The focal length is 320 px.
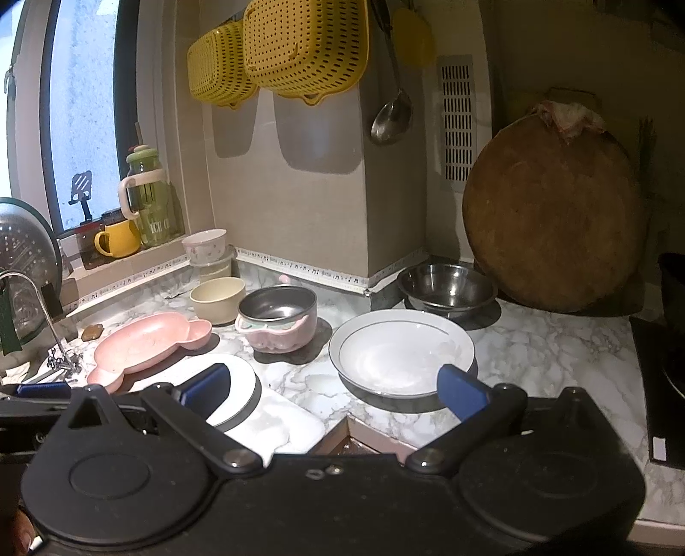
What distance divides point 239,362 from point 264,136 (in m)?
0.441

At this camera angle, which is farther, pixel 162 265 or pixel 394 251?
pixel 162 265

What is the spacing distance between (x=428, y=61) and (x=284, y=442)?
2.449 ft

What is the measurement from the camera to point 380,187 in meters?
0.524

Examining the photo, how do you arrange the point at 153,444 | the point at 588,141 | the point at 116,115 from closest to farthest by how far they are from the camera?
1. the point at 153,444
2. the point at 588,141
3. the point at 116,115

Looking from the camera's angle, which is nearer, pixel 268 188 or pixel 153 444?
pixel 153 444

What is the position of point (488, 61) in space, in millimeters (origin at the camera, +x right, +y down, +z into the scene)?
(311, -465, 467)

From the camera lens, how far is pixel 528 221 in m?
0.503

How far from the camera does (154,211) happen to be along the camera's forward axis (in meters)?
0.690

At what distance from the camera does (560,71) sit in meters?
0.437

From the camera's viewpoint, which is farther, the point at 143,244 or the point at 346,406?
the point at 143,244

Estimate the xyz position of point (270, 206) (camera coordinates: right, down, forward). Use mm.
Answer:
(-138, -177, 650)

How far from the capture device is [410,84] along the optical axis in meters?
0.525

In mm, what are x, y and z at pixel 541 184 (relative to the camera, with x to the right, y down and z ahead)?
(367, -190, 460)

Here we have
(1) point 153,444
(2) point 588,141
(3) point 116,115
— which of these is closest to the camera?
(1) point 153,444

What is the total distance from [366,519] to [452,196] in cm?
69.4

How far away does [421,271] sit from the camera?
0.634 m

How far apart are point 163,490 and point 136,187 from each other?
0.818 m

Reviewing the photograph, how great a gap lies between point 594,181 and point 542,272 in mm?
210

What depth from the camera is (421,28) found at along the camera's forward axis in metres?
0.482

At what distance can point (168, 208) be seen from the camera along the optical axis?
73.0 centimetres

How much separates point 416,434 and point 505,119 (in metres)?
0.650

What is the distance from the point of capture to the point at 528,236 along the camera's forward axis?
0.514 metres
